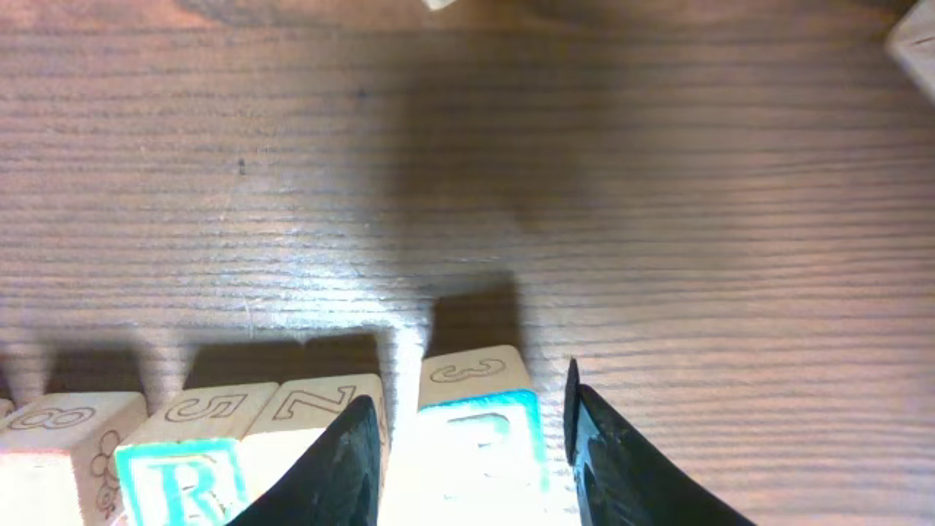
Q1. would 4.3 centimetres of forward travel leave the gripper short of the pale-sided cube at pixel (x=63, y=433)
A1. Nope

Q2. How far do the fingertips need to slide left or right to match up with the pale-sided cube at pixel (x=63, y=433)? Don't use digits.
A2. Left ten centimetres

